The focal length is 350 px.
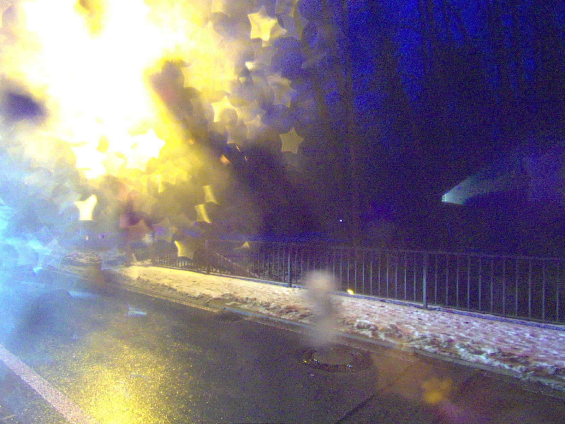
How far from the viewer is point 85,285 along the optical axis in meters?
14.2

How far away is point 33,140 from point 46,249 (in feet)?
233

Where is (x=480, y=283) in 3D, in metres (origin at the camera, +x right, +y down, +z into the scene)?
(11.02, 3.89, 20.47)

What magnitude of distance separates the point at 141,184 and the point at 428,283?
548 inches

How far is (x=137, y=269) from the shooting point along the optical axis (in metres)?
10.5

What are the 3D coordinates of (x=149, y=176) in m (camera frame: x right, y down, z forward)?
(-7.27, -1.87, 18.85)

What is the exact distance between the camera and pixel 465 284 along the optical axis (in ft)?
59.4

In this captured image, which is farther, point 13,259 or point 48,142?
point 48,142

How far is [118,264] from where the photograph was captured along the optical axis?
11975 mm

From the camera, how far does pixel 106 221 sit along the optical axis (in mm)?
44618

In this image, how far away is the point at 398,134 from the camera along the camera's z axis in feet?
74.7

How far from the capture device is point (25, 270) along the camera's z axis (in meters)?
10.4

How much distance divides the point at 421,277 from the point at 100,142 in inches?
677

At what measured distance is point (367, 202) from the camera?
17316mm

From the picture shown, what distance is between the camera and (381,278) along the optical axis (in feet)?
53.5

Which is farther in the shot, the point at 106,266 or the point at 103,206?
the point at 103,206

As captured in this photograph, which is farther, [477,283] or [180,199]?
[180,199]

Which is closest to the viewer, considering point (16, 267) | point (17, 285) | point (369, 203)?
point (17, 285)

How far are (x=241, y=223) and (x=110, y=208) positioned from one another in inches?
750

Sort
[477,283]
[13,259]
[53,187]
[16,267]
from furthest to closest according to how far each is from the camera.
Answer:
[53,187] → [477,283] → [13,259] → [16,267]

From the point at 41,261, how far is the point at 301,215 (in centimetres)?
4152

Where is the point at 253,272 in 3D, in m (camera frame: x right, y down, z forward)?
(-1.10, 2.16, 13.00)

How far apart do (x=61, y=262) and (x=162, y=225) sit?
60.5 meters
